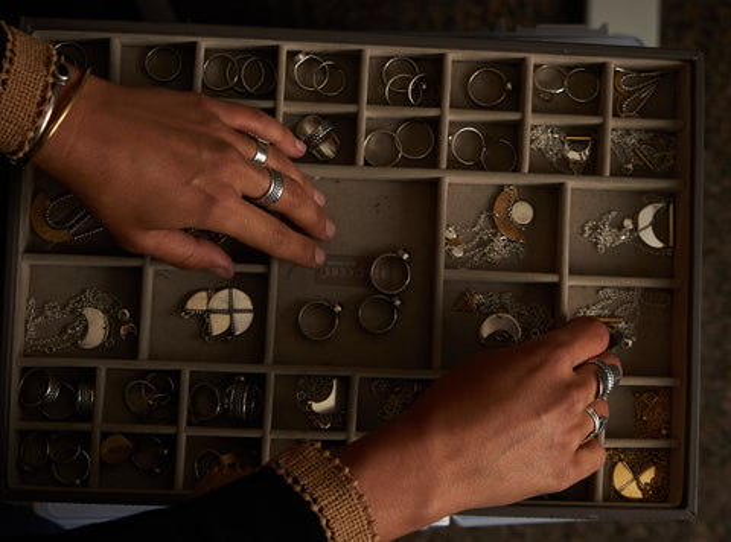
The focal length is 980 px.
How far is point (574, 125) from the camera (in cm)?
56.1
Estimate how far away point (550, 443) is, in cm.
47.0
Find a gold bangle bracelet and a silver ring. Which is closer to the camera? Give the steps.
Gold bangle bracelet: at (60, 116), depth: about 46.3 cm
Silver ring: at (387, 271), depth: about 56.2 cm
Compare the depths: 46.3 < 56.2
Answer: gold bangle bracelet
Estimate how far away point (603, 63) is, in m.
0.554
